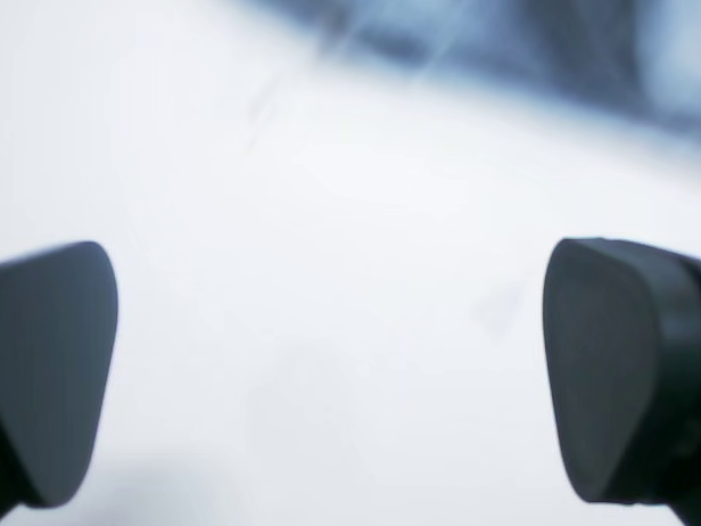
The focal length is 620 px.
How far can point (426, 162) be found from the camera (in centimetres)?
25.3

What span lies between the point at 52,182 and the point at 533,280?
0.618 ft

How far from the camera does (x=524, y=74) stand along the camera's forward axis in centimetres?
26.6

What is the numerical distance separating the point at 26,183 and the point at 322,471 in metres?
0.161

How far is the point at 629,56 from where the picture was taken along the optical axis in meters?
0.266

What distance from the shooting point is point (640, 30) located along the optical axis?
270 millimetres

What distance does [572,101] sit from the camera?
26.1cm

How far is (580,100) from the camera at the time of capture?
0.261 meters

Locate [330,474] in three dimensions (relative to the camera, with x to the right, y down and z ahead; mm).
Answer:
(-7, 70, 200)

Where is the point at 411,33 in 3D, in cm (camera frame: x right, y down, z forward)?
(2.6, -9.7, 27.5)

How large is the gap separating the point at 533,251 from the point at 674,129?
3.18 inches

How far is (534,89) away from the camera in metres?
0.263

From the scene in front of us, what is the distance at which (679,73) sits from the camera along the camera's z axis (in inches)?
10.36

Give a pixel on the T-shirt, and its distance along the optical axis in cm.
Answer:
(571, 16), 27.3 cm
